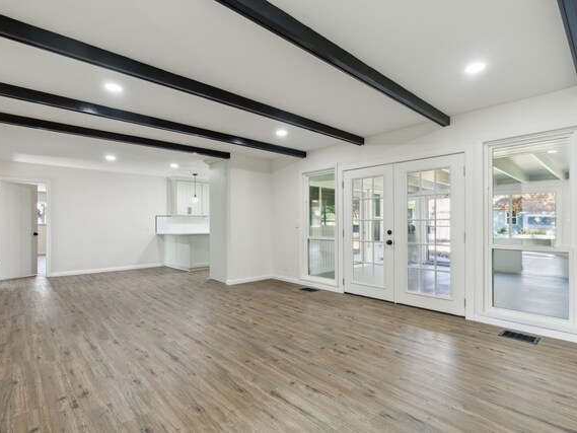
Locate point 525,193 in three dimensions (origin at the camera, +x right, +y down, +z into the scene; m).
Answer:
(2.71, -0.27, 3.54)

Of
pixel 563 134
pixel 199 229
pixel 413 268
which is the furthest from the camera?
pixel 199 229

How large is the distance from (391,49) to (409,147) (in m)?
2.23

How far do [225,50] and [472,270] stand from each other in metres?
3.69

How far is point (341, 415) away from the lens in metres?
2.01

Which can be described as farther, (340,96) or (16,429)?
(340,96)

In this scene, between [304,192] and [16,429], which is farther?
[304,192]

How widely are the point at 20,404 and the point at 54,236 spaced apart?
6.12 meters

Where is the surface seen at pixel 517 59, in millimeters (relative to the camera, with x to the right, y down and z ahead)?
(1937, -1327, 2620)

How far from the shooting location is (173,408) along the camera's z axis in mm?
2095

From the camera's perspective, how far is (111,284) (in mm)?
6232

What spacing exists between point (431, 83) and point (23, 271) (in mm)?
8885

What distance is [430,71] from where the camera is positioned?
9.26ft

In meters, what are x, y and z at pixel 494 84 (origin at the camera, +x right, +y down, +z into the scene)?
(2.06, -1.32, 3.10)

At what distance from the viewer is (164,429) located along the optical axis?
6.14ft

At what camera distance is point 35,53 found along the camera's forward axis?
242cm

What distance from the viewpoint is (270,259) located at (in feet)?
22.0

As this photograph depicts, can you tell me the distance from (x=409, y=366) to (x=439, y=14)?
2700mm

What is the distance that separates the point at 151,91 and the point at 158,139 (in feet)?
6.09

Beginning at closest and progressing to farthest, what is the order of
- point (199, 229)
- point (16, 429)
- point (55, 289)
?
point (16, 429) → point (55, 289) → point (199, 229)

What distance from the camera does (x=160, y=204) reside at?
28.7 ft

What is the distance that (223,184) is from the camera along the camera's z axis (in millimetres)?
6232
